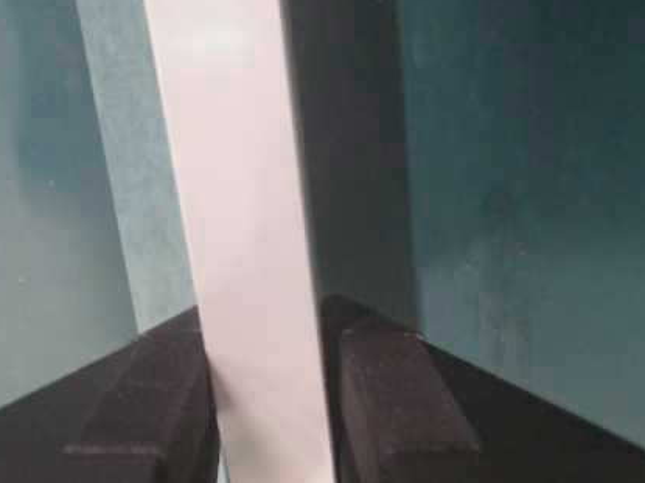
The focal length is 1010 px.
Question: What's the depth to the spot at x=162, y=389? Measure in centimetres. Round it. Return JSON.
Answer: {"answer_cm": 10}

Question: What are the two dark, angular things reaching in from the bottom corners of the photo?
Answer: The gripper's fingers

Question: what depth is the spot at x=226, y=128 at
Measure in centimetres. Round it. Return JSON.
Answer: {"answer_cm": 11}

Question: distance camera the spot at x=639, y=267
Measure in centimetres. Round it. Return JSON.
Answer: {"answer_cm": 15}

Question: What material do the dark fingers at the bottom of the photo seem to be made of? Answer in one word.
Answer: Plastic

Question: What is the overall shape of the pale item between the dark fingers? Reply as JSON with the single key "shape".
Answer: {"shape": "long rectangular bar"}

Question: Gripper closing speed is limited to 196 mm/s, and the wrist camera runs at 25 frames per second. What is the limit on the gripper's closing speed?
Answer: The gripper's closing speed is limited to 196 mm/s.

